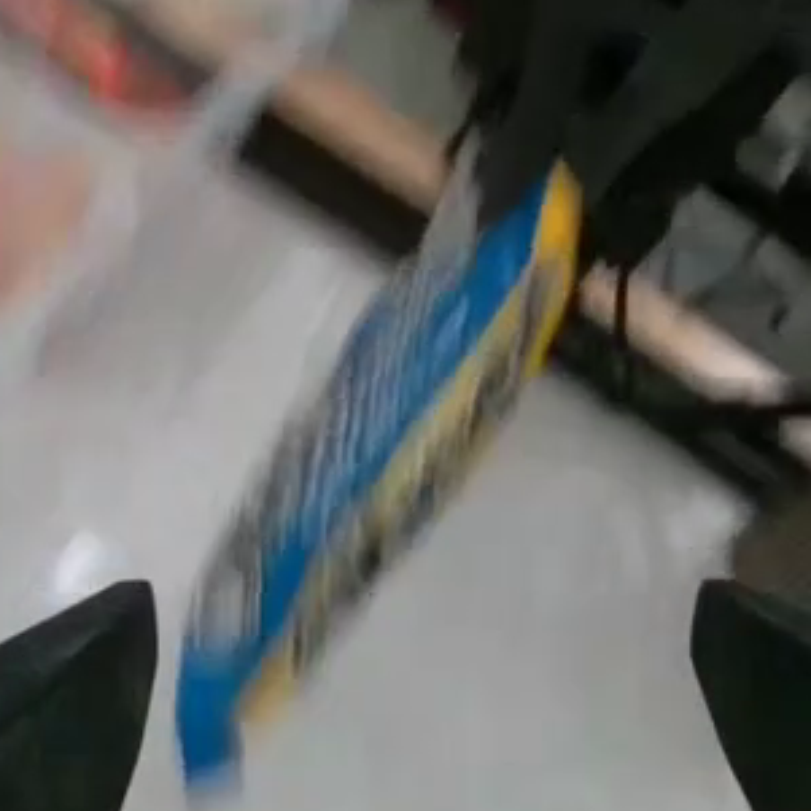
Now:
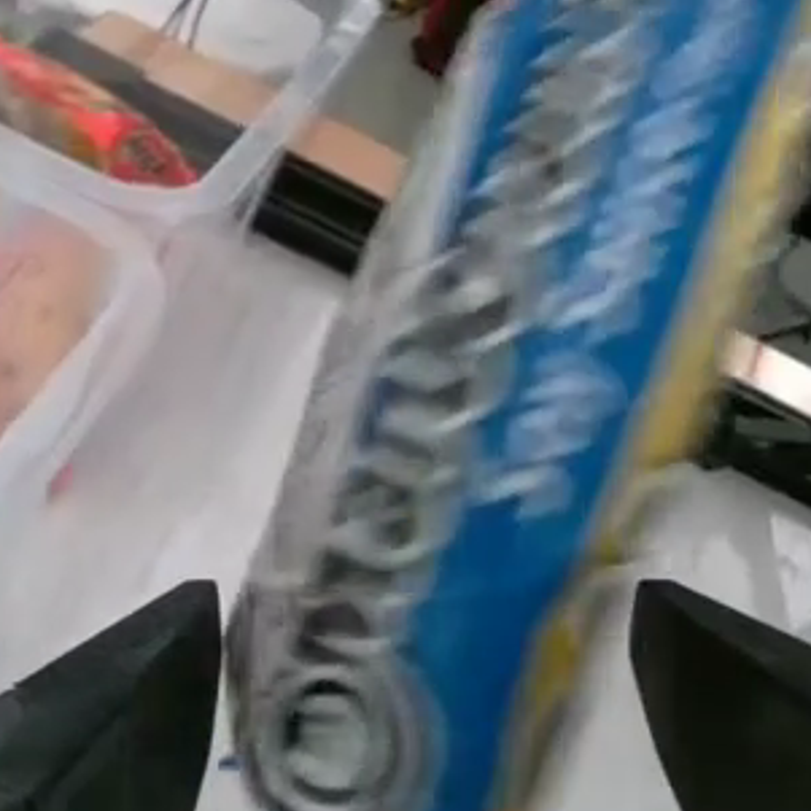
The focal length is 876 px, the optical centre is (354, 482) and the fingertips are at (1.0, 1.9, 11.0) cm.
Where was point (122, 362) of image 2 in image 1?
[100, 261]
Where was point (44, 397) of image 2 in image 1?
[31, 287]
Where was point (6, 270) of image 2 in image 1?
[19, 169]
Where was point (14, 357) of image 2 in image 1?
[15, 245]
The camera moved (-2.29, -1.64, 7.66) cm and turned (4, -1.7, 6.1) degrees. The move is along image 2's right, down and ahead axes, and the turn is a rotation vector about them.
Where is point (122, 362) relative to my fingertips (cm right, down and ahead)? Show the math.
In image 1: (100, 261)
Lens distortion: small, but there's too little parallax to triangulate reliably
Depth by eye ≈ 19.5 cm
Right of the camera = (x - centre x) * depth / focal length = (122 - 354) * 19.5 / 876 = -5.2 cm
Down from the camera = (y - centre y) * depth / focal length = (362 - 482) * 19.5 / 876 = -2.7 cm
Offset = (right, down, depth) - fingertips = (-5.2, -2.7, 19.5) - (1.0, 1.9, 11.0) = (-6.2, -4.6, 8.5) cm
If I closed now, would that point be between the fingertips? no
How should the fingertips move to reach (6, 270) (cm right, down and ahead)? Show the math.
In image 1: (19, 169)
Lens distortion: small, but there's too little parallax to triangulate reliably
Depth by eye ≈ 24.9 cm
Right of the camera = (x - centre x) * depth / focal length = (6 - 354) * 24.9 / 876 = -9.9 cm
Down from the camera = (y - centre y) * depth / focal length = (270 - 482) * 24.9 / 876 = -6.0 cm
Offset = (right, down, depth) - fingertips = (-9.9, -6.0, 24.9) - (1.0, 1.9, 11.0) = (-10.9, -7.9, 13.9) cm
If I closed now, would that point be between the fingertips? no
